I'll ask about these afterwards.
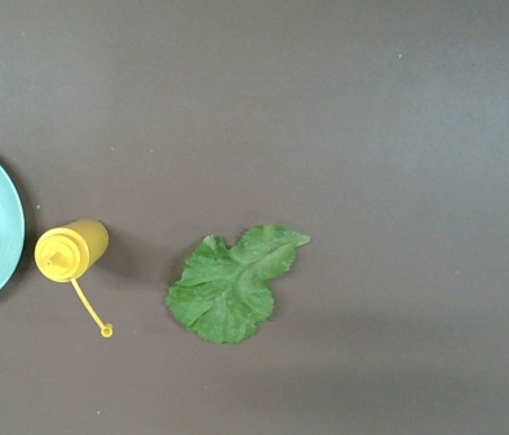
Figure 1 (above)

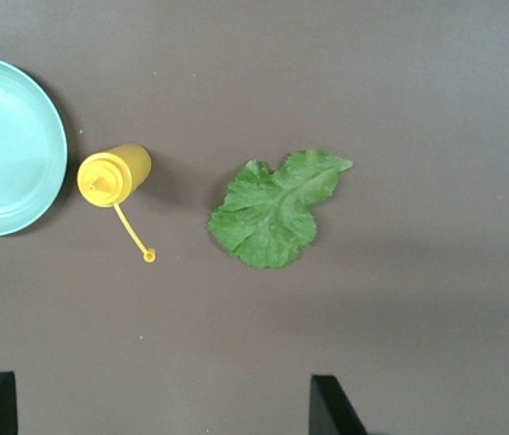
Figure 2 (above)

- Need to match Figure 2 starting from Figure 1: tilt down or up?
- down
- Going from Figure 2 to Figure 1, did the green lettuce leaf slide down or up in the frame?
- down
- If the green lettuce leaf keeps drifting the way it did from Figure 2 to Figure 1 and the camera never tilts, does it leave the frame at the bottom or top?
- bottom
